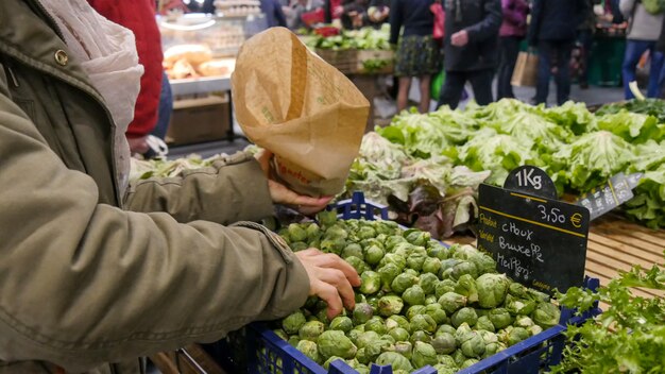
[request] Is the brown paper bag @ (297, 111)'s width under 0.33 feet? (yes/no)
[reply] no
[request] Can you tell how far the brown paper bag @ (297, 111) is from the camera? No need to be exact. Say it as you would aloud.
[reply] five feet
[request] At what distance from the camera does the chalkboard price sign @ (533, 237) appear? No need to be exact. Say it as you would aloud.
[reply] four feet
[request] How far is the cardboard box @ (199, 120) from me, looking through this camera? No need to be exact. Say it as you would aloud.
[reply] fifteen feet
